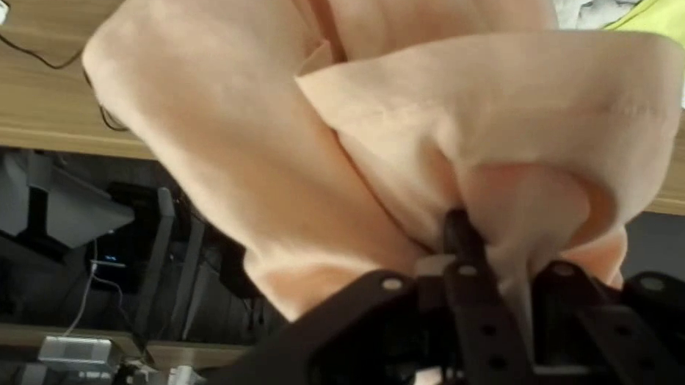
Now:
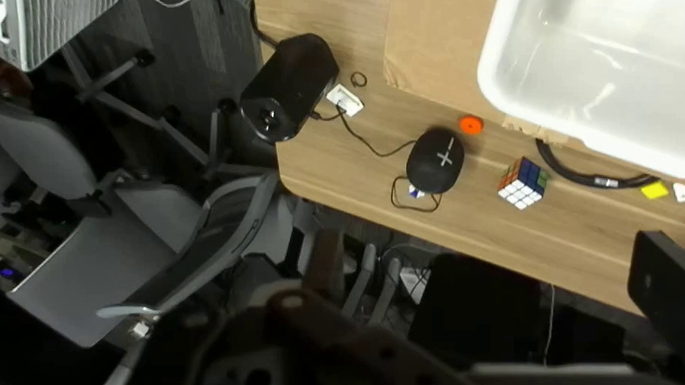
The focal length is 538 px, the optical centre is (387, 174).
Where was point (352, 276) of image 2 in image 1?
[153, 227]
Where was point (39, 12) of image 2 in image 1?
out of view
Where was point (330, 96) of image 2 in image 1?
out of view
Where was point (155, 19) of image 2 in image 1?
out of view
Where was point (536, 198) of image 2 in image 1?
hidden
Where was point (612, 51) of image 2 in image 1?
out of view
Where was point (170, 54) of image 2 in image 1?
out of view
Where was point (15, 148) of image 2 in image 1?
out of view
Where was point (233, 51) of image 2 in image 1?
out of view
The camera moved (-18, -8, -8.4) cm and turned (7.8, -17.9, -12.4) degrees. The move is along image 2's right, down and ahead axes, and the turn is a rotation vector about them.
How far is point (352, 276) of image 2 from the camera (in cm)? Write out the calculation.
Match in image 1: (153, 227)
Lens distortion: small
Corrected for the turn = (153, 227) rotated by (-7.8, 17.9, 12.4) degrees = (318, 264)
Parallax in x = 318 − 352 = -34 px
Pixels from centre = 318 − 387 = -69 px
Depth = (focal length × move right − pixels from centre × move ahead) / parallax = (538 × (-18) − (-69) × (-8.4)) / (-34) = (-9684 − 579.6) / (-34) = -10263.6 / (-34) = 301.9 cm
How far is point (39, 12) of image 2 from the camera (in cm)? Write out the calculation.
Match in image 1: out of view, so can't triangulate
Depth ≈ 169.1 cm
